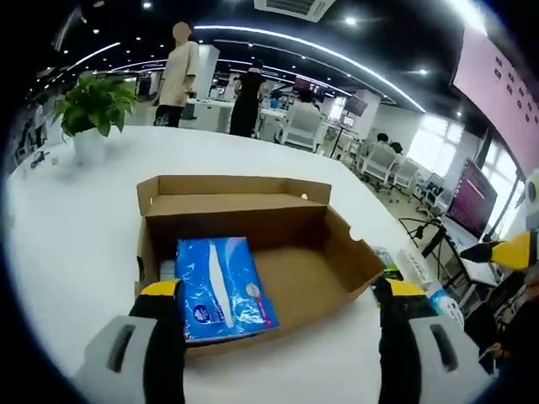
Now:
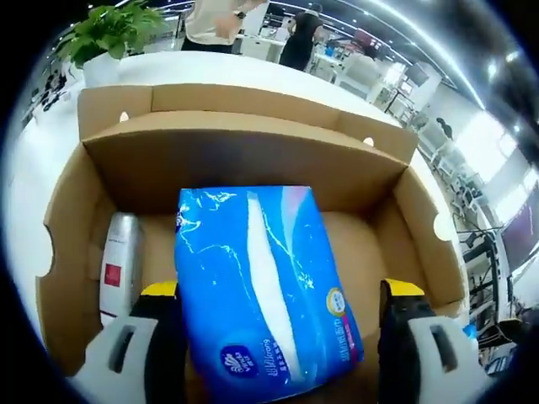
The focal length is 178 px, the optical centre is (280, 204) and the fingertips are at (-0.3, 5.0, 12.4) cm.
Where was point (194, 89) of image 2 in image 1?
[182, 179]
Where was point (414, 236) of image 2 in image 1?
[343, 245]
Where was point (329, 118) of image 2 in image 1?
[277, 185]
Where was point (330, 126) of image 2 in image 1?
[278, 191]
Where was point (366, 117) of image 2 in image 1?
[302, 180]
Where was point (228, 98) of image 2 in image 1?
[202, 184]
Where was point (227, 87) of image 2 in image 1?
[201, 176]
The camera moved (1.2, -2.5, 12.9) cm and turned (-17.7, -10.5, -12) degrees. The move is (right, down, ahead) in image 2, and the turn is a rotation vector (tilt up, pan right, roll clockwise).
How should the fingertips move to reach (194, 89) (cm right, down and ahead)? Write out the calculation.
Match in image 1: (182, 179)
Lens distortion: too large to triangulate
Estimated depth: about 17.8 cm
Right of the camera: about -11.2 cm
Down from the camera: about -15.2 cm
From the fingertips = (right, down, depth) - fingertips = (-11.2, -15.2, 17.8) - (-0.3, 5.0, 12.4) = (-10.9, -20.2, 5.4) cm
Between the fingers? no
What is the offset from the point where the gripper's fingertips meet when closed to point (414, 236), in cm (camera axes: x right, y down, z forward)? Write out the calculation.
Match in image 1: (343, 245)
Lens distortion: too large to triangulate
Estimated depth: about 13.9 cm
Right of the camera: about 13.5 cm
Down from the camera: about 3.2 cm
From the fingertips = (right, down, depth) - fingertips = (13.5, 3.2, 13.9) - (-0.3, 5.0, 12.4) = (13.8, -1.8, 1.5) cm
Between the fingers? no
